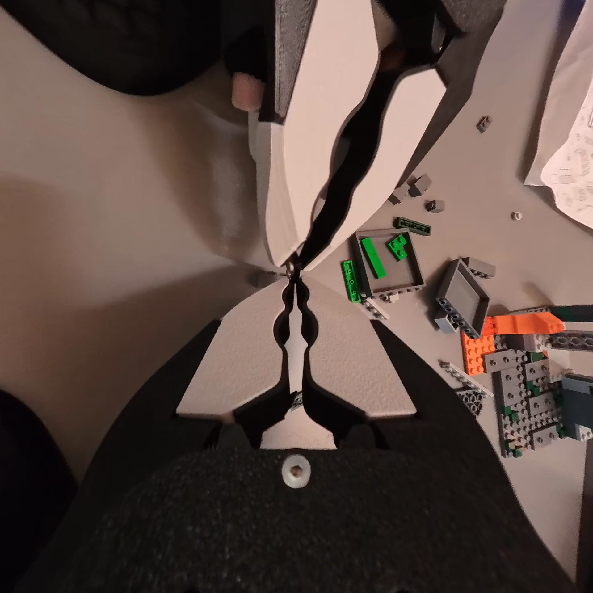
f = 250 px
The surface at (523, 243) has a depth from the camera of 24.5 cm.
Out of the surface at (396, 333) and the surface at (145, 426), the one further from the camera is the surface at (396, 333).
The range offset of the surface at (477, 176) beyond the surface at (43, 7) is 10.6 cm.
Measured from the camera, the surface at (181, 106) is 15.8 cm away.
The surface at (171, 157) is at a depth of 15.6 cm.
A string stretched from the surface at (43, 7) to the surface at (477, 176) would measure 31.4 cm.
